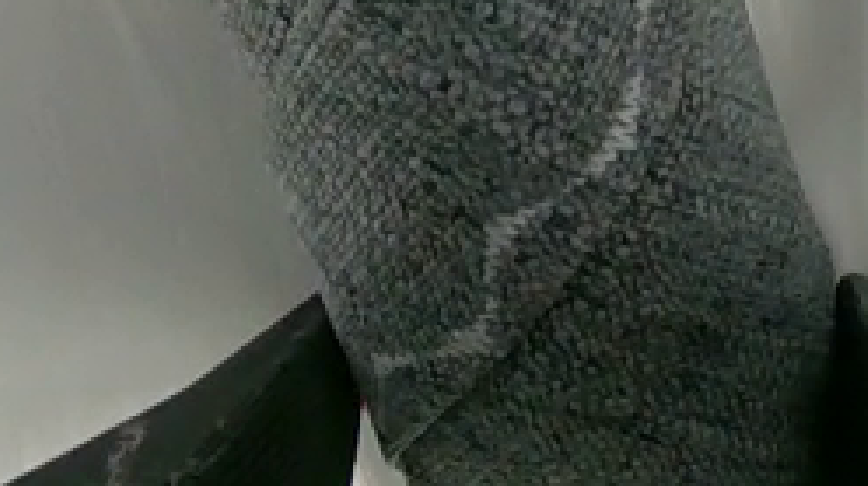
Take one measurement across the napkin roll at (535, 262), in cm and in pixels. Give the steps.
Real size: about 4.5 cm
Opposite edges: (336, 329), (797, 175)
Size in the image = sqrt((797 - 336)^2 + (329 - 175)^2) = 486 px
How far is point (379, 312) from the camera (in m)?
0.119
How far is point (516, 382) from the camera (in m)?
0.121
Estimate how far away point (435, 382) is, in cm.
12.2
